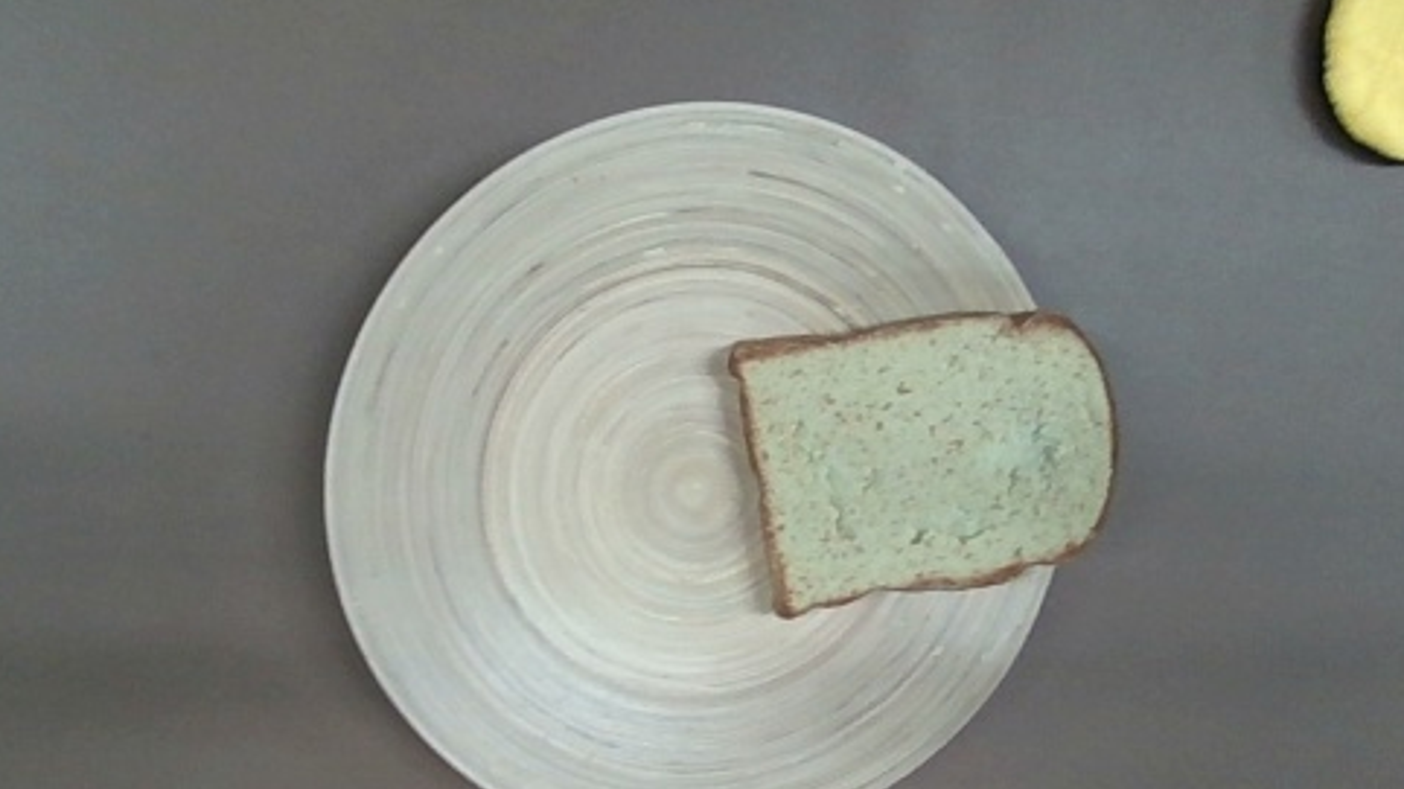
Operator: Would you mind estimating how wide the bread @ (927, 452) is? Tell me briefly.
Robot: Probably around 14 cm.
Operator: Depth to the bread @ (927, 452), please. Answer in a sentence.
Robot: It's roughly 45 cm from the lens.
Operator: For this image, determine the depth of the plate. Tell me briefly.
Robot: 48 cm.
